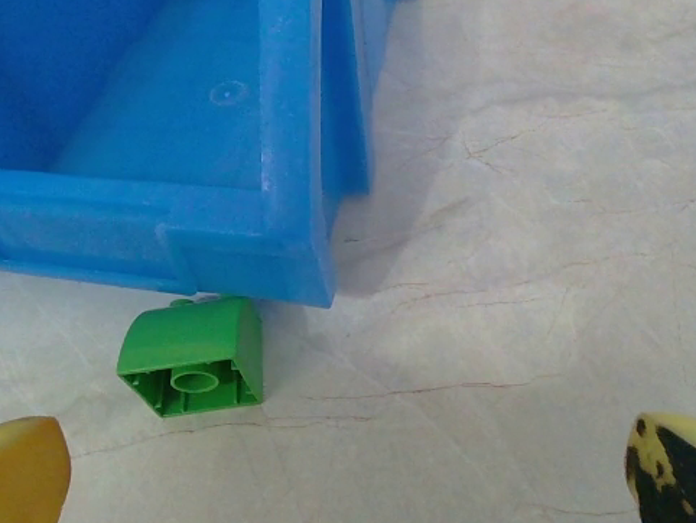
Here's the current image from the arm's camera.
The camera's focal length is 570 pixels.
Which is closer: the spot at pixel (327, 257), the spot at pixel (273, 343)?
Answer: spot at pixel (327, 257)
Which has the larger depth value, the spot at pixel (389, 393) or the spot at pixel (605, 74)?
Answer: spot at pixel (605, 74)
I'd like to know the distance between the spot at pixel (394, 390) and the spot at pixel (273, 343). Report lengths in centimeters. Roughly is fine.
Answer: 4
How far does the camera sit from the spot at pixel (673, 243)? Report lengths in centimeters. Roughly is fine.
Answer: 19
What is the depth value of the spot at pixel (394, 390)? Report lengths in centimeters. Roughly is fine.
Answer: 17
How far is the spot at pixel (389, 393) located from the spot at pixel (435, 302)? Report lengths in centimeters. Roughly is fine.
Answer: 3
